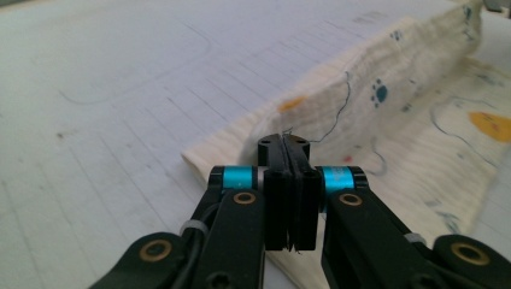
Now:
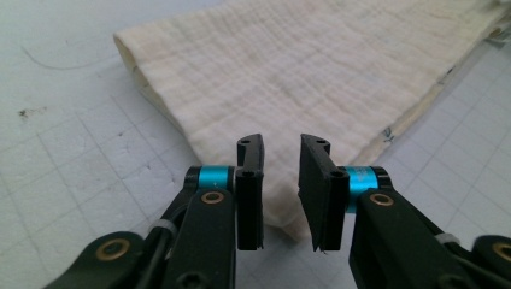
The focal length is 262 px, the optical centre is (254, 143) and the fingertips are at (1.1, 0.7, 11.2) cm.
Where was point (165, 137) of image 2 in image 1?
[163, 146]
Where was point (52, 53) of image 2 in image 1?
[80, 93]
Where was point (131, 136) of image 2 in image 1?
[137, 147]
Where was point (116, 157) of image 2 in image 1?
[126, 161]
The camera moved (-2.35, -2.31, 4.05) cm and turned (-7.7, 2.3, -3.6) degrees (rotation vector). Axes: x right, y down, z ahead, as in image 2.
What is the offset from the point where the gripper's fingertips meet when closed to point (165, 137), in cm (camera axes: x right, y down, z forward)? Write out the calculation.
Same point in image 1: (163, 146)
Lens distortion: small
Without the rotation = (163, 146) rotated by (7.7, -2.3, 3.6) degrees = (151, 104)
Shift in y = 104 − 137 = -33 px
Pixels from centre = 104 − 143 = -39 px
Depth = (focal length × move down − pixels from centre × move ahead) / shift = (262 × (-2.31) − (-39) × 4.05) / (-33) = (-605.22 − (-157.95)) / (-33) = -447.27 / (-33) = 13.6 cm
Right of the camera = (x − centre x) × depth / focal length = (165 − 254) × 13.6 / 262 = -4.6 cm
Down from the camera = (y − centre y) × depth / focal length = (137 − 143) × 13.6 / 262 = -0.3 cm
From the fingertips = (right, down, depth) − fingertips = (-4.6, -0.3, 13.6) − (1.1, 0.7, 11.2) = (-5.7, -1.0, 2.4) cm
Between the fingers? no
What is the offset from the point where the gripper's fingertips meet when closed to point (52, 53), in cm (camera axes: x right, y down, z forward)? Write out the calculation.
Same point in image 1: (80, 93)
Lens distortion: small
Without the rotation = (80, 93) rotated by (7.7, -2.3, 3.6) degrees = (62, 41)
Shift in y = 41 − 53 = -12 px
Pixels from centre = 41 − 143 = -102 px
Depth = (focal length × move down − pixels from centre × move ahead) / shift = (262 × (-2.31) − (-102) × 4.05) / (-12) = (-605.22 − (-413.1)) / (-12) = -192.12 / (-12) = 16.0 cm
Right of the camera ≈ -12.5 cm
Down from the camera ≈ -5.6 cm
From the fingertips = (right, down, depth) − fingertips = (-12.5, -5.6, 16.0) − (1.1, 0.7, 11.2) = (-13.6, -6.3, 4.8) cm
Between the fingers? no
